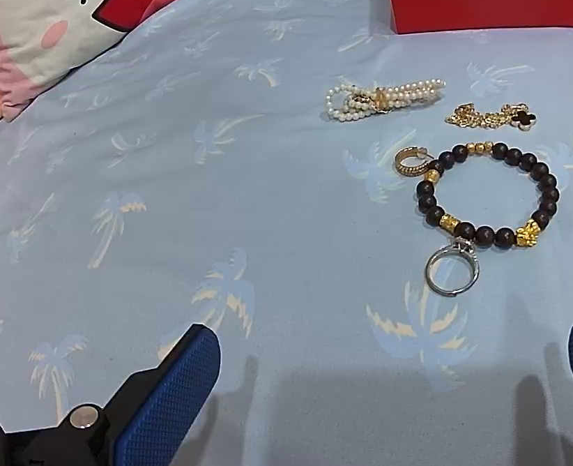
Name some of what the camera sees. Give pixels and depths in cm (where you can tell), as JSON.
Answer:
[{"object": "pearl bracelet", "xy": [380, 98]}, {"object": "black clover", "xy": [495, 116], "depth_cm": 20.7}, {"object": "red box", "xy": [523, 3], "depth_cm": 25.6}, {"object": "blue palm-print sheet", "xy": [112, 136], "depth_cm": 31.3}, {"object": "dark bead bracelet", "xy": [489, 192]}, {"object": "gold hoop earring", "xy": [415, 162]}]

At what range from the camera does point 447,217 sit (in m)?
0.165

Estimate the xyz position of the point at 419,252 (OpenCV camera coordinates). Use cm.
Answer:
(5.3, 0.8, 16.5)

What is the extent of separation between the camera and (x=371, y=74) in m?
0.272

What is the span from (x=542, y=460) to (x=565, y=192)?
0.118m

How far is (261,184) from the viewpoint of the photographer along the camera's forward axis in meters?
0.221

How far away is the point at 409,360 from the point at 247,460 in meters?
0.066

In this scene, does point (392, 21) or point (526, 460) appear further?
point (392, 21)

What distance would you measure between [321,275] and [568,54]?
23.8 cm

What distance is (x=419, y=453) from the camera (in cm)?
11.5

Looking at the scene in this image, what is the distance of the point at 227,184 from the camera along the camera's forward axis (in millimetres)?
229

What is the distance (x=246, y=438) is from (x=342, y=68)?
248 millimetres

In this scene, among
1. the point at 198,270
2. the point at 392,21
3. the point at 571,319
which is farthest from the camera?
the point at 392,21

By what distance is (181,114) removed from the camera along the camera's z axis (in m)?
0.303

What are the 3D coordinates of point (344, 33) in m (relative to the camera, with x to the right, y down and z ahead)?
(0.043, -0.168, 0.334)

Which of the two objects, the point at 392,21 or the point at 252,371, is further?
the point at 392,21

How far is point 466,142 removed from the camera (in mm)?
200

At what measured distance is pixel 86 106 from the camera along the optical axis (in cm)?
38.5
